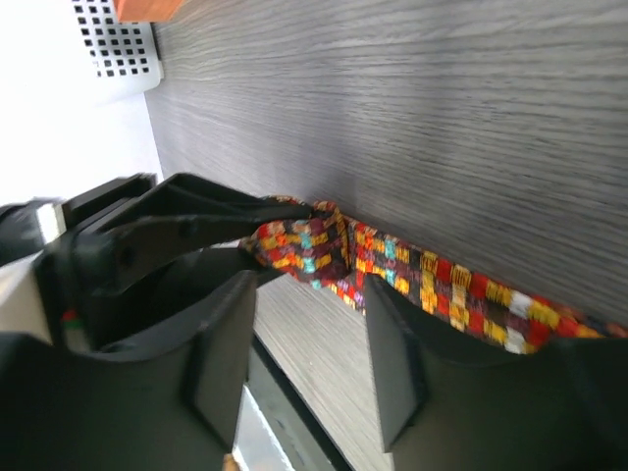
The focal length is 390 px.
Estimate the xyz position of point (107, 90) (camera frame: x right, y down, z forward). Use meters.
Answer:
(-0.259, -0.179, 0.473)

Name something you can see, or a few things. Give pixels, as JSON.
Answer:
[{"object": "tie", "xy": [392, 267]}]

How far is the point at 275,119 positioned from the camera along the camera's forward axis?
0.242 m

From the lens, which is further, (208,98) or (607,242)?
(208,98)

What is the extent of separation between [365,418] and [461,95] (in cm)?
20.3

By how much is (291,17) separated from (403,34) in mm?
84

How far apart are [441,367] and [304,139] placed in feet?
0.571

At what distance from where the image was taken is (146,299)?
0.179 m

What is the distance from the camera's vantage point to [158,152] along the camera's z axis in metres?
0.704

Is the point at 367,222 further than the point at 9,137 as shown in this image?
No

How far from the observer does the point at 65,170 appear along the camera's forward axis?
0.659m

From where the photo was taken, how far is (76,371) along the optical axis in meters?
0.043

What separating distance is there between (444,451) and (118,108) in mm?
741

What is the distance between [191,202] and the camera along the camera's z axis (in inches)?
7.62

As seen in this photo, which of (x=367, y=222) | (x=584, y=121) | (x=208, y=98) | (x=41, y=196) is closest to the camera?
(x=584, y=121)

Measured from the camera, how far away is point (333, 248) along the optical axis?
0.185 meters

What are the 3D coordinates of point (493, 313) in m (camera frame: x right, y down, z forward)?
(0.058, 0.025, 0.124)

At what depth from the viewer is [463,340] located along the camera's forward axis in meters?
0.081
